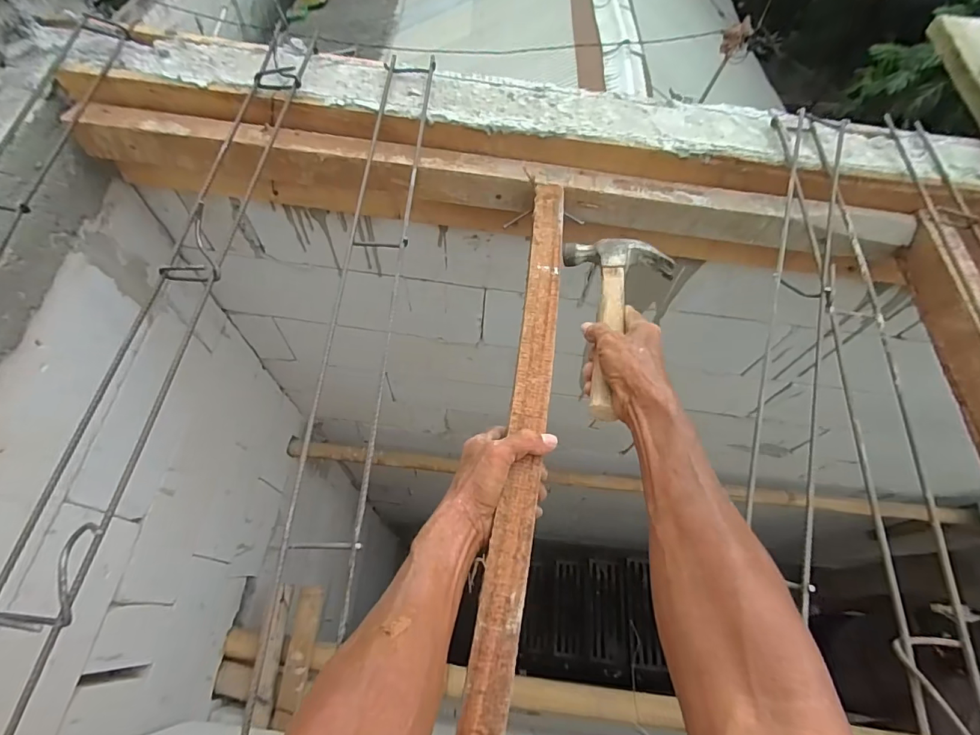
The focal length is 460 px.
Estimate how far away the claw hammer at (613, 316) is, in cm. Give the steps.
Opposite edges: (577, 243), (610, 421)
True size across the line of sight ≈ 19.8 cm
Apparent size = sqrt((610 - 577)^2 + (421 - 243)^2) = 181 px
Distance = focal length * true size / apparent size = 460 * 19.8 / 181 = 50.3 cm
